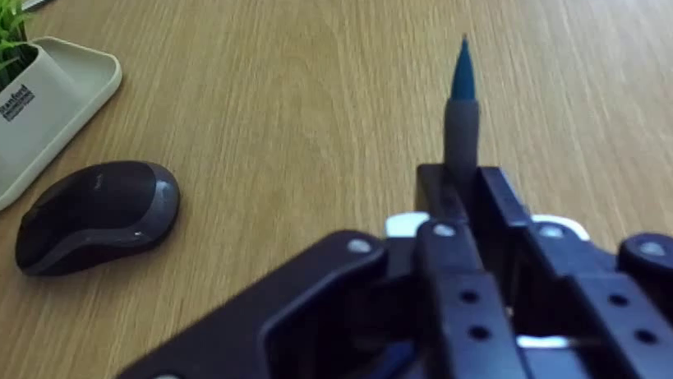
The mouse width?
5.4 cm

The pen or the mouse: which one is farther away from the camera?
the mouse

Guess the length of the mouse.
9.3 cm

